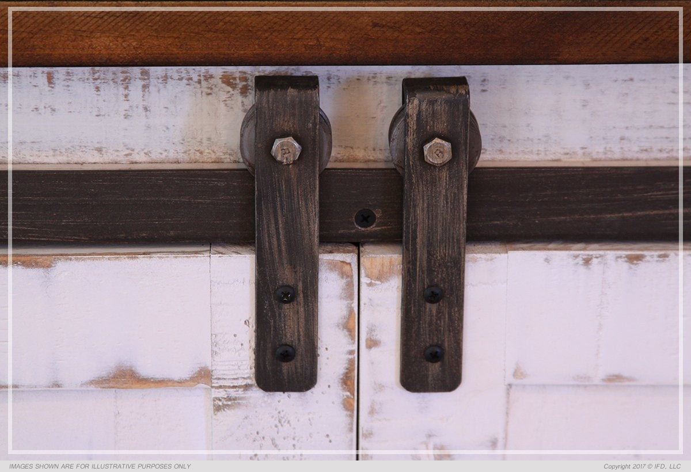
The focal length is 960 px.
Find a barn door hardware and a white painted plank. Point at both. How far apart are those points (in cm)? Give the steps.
Barn door hardware: pixel (287, 225), depth ~ 45.3 cm
White painted plank: pixel (348, 103), depth ~ 46.6 cm
Offset across the image ~ 6.6 cm
Depth offset = 46.6 - 45.3 = 1.3 cm
Distance = sqrt(offset across the image**2 + depth offset**2) = sqrt(6.6**2 + 1.3**2) = 6.7 cm
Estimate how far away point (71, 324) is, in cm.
47.4
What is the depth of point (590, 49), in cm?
44.6
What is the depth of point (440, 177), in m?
0.449
